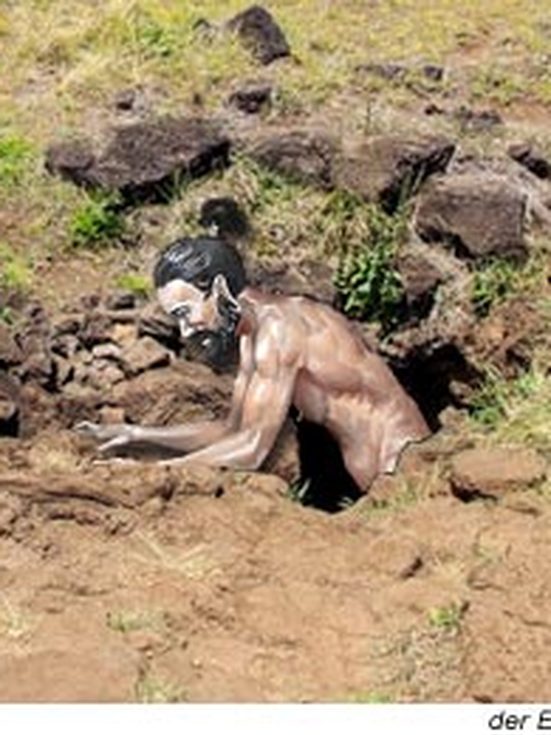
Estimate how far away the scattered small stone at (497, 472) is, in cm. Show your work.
Endpoints: (445, 474), (549, 469)
Real span ≈ 39.4 cm
Apparent span = √((549 − 445)² + (474 − 469)²) = 104 px
Focal length ≈ 1810 px
Distance from the camera = focal length × real span / apparent span = 1810 × 39.4 / 104 = 685.7 cm
